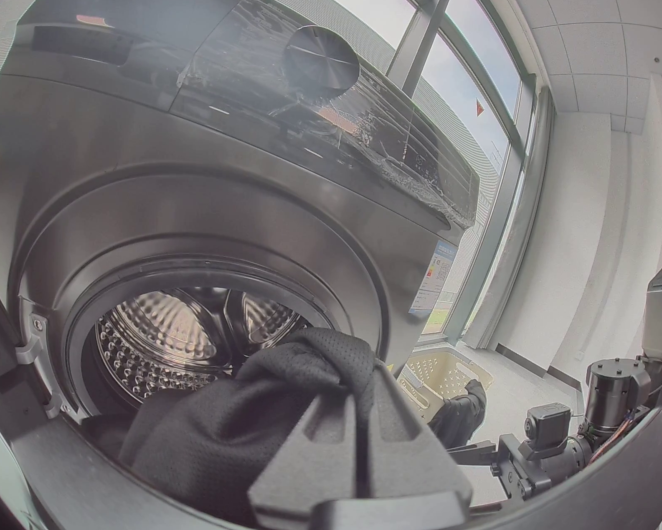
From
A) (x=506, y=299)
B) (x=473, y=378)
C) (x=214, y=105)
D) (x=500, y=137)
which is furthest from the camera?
(x=506, y=299)

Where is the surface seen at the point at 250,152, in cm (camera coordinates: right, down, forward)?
(-5.8, -7.7, 13.6)

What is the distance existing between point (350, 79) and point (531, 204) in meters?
2.279

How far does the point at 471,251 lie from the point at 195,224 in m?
1.964

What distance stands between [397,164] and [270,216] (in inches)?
4.92

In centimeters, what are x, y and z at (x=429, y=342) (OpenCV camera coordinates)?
(81.4, 67.0, 166.1)

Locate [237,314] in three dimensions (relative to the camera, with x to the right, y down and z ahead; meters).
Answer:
(-0.219, 0.116, 0.489)

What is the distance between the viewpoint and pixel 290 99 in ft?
0.415

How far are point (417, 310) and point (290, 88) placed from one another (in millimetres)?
305

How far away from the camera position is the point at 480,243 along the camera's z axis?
1.643 meters

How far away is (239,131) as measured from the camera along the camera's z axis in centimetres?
12.7

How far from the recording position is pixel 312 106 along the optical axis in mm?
135

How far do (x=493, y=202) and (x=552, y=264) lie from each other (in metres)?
0.855

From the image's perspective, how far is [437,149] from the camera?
0.214m

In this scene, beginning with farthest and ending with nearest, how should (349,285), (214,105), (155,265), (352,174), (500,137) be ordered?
(500,137) > (349,285) > (352,174) > (155,265) > (214,105)

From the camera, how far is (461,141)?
111.5 centimetres

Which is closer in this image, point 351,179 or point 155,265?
point 155,265

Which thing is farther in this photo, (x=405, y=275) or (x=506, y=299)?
(x=506, y=299)

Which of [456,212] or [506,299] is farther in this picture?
[506,299]

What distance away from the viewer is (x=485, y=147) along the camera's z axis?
1261mm

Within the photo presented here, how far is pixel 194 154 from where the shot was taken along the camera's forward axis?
12.1 cm

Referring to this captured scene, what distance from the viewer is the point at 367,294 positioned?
0.246 metres

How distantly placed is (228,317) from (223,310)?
0.022 m
